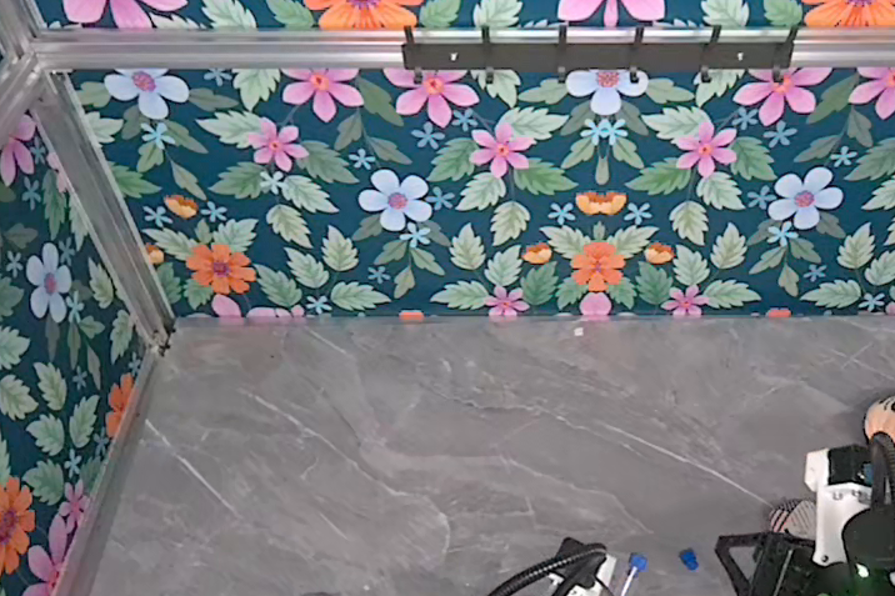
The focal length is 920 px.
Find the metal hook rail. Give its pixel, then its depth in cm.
(488, 56), 94.2 cm
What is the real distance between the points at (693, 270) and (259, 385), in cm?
57.9
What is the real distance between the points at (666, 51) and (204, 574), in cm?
74.2
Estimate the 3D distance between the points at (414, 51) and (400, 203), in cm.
22.7
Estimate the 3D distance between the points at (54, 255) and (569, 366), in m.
0.619
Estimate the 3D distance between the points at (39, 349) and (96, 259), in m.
0.161
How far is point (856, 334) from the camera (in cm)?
122.6
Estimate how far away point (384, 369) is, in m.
1.173
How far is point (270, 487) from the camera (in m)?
1.064
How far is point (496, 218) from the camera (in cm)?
114.6
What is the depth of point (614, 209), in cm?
113.6
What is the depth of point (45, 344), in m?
1.034
